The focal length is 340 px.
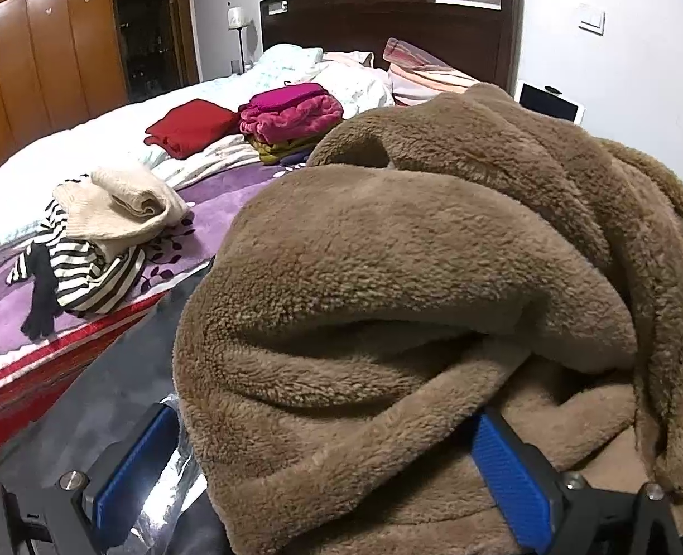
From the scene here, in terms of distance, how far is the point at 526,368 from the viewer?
0.112 m

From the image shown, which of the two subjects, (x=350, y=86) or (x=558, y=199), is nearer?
(x=558, y=199)

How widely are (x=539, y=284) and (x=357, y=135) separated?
3.57 inches

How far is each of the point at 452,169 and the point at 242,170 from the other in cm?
81.2

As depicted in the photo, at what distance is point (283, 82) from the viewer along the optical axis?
1200 mm

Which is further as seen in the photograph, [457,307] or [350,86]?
[350,86]

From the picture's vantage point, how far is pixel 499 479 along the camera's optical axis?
0.077 metres

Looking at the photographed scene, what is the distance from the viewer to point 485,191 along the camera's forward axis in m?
0.097

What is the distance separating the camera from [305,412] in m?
0.092

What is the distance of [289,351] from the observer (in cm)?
9.6

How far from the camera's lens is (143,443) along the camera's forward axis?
0.248 ft

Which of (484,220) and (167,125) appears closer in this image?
(484,220)

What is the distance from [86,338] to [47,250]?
0.219 metres

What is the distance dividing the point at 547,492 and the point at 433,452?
0.041 m

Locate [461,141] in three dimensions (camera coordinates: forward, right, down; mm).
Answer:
(106, 41, -47)

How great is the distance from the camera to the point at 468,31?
923 millimetres

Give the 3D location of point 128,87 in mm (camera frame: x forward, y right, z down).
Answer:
(2215, -1791, -1704)

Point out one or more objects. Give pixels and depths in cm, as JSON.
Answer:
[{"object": "dark sheet", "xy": [94, 418], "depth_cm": 12.6}, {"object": "brown fleece garment", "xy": [412, 284], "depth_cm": 8.7}]
